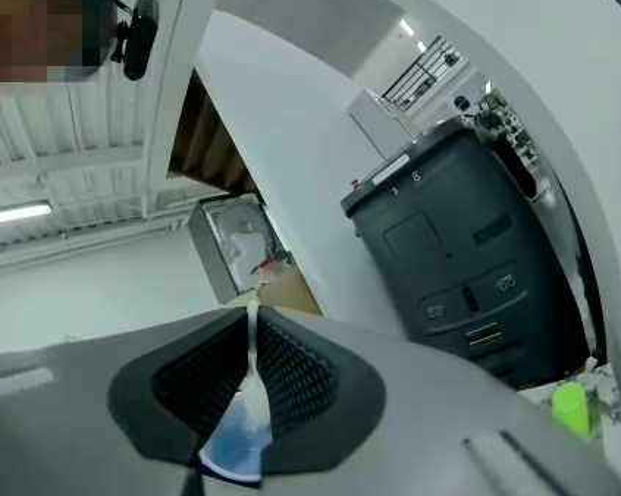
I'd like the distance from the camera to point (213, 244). Maybe 1.59 m.
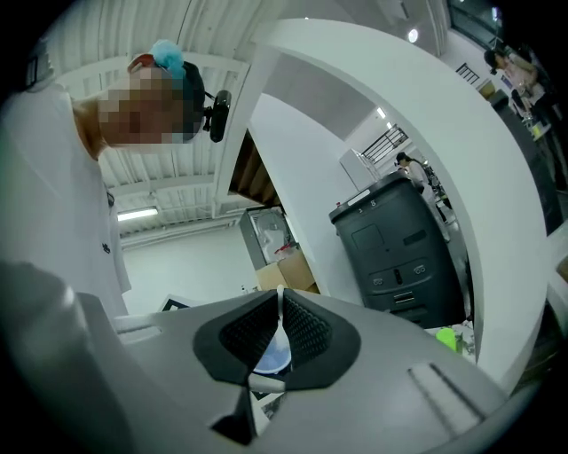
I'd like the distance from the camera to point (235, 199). Maybe 2.62 m.
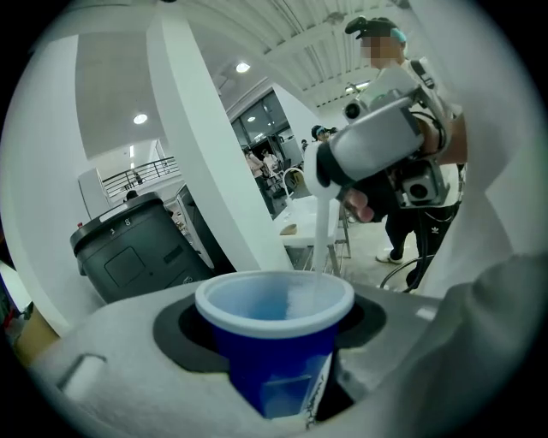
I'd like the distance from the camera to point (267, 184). Maybe 2.97 m.
